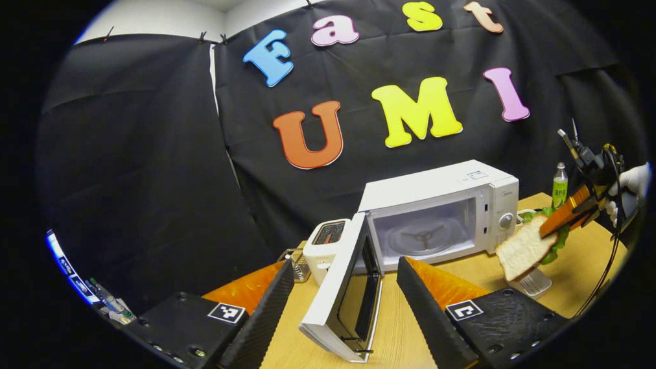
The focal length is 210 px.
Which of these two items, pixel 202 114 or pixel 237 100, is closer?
pixel 202 114

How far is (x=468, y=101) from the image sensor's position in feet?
2.221

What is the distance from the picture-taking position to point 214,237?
0.759 meters

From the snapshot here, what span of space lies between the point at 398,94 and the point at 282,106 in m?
0.504

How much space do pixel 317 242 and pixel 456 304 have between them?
48.3cm

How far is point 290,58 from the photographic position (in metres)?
0.789

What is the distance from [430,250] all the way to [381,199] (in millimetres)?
223

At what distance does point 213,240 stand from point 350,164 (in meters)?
0.688

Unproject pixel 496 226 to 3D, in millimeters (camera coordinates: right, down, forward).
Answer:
(399, 123, 369)

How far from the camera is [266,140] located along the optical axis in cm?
87.4

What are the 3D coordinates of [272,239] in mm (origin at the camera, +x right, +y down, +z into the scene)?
(-279, 312, 976)

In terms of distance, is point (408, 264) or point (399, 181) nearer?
point (408, 264)

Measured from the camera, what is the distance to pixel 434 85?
0.703m

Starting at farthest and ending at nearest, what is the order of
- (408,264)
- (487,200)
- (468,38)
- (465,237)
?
(468,38) → (465,237) → (487,200) → (408,264)

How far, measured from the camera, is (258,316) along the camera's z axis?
0.076m

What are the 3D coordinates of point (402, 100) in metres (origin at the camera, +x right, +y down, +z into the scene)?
(0.305, -0.393, 0.754)

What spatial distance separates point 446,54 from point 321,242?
3.296 feet

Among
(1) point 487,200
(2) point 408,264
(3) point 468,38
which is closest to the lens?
(2) point 408,264

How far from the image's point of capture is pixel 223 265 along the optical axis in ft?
2.482

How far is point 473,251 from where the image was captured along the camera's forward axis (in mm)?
436

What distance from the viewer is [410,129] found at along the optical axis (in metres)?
0.775

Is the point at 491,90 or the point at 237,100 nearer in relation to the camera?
the point at 491,90

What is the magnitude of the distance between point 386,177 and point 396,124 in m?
0.255
